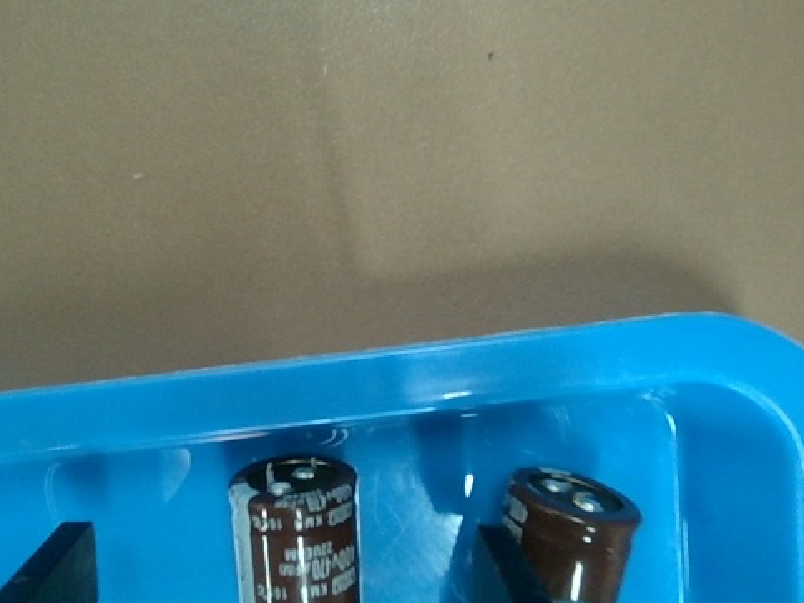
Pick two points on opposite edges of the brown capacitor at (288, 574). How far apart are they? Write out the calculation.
Actual span ≈ 2.7 cm
Edge pixels: (239, 577), (359, 571)
Span in pixels = √((359 − 239)² + (577 − 571)²) = 120 px
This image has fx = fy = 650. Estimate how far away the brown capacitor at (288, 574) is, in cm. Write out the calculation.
Distance from the camera = focal length × actual span ÷ span in pixels = 650 × 2.7 ÷ 120 = 14.6 cm
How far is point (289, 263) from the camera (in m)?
0.161
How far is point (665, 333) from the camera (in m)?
0.128
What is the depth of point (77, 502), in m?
0.170
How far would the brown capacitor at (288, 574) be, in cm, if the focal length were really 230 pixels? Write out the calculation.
Distance from the camera = focal length × actual span ÷ span in pixels = 230 × 2.7 ÷ 120 = 5.2 cm
